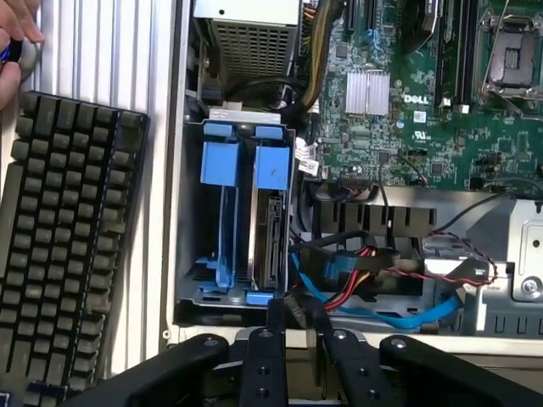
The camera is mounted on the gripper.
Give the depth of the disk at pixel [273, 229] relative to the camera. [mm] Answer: 218
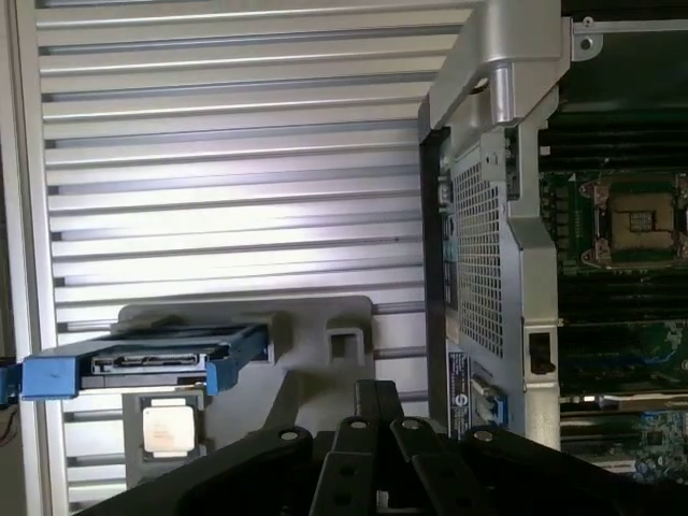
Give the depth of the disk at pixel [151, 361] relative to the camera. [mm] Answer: 212
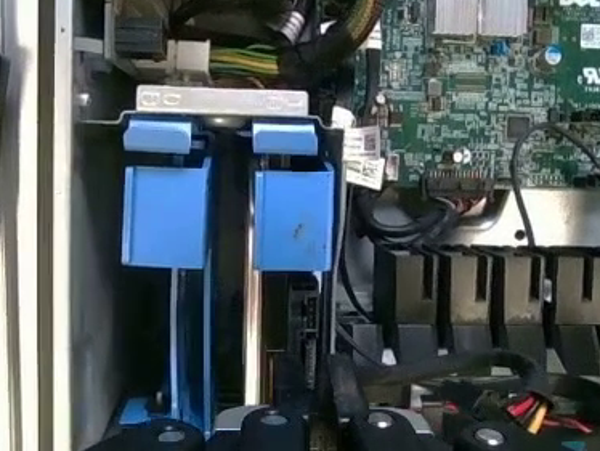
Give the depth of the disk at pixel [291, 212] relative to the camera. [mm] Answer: 167
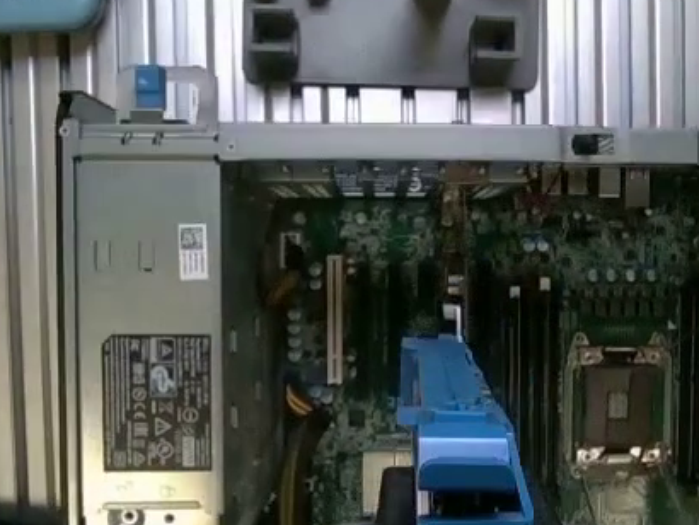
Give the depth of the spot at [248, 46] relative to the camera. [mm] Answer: 454
